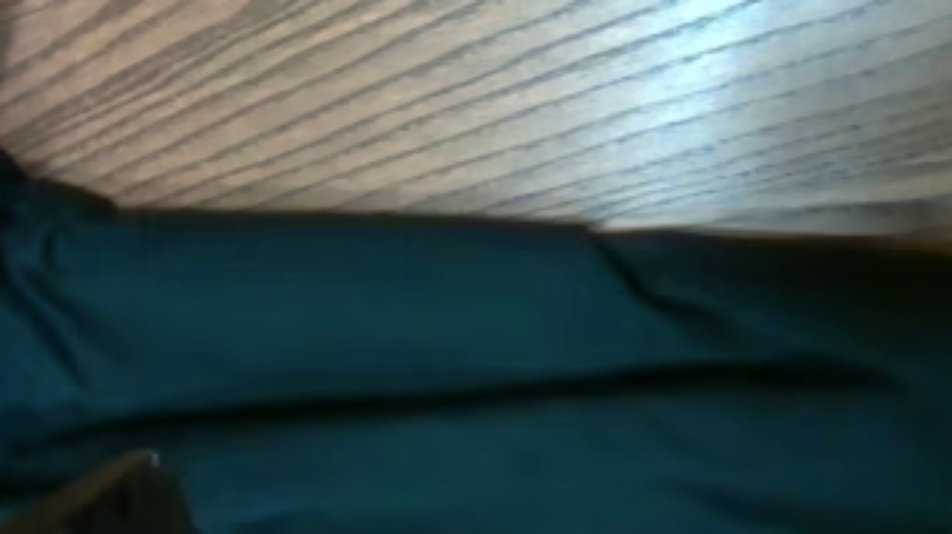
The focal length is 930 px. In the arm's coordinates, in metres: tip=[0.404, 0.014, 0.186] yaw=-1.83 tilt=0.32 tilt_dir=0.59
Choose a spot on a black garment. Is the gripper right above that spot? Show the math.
Black garment: at (561, 453)
Where the gripper would land: (771, 147)
Offset right in the picture ≈ -0.065 m
Offset up in the picture ≈ -0.108 m
Picture right, in the arm's axes = (cos(yaw), sin(yaw)) = (cos(-1.83), sin(-1.83)) = (-0.256, -0.967)
Picture up, in the arm's axes = (-sin(yaw), cos(yaw)) = (0.967, -0.256)
Move = offset right × picture right + offset up × picture up = -0.065 × (-0.256, -0.967) + (-0.108) × (0.967, -0.256) = (-0.088, 0.091) m
Target = tip + move = (0.404, 0.014) + (-0.088, 0.091) = (0.316, 0.105) m
Length of the move = √((-0.088)² + 0.091²) = 0.127 m
Lined up (within 0.02 m)? 0.127 ≥ 0.02, so no
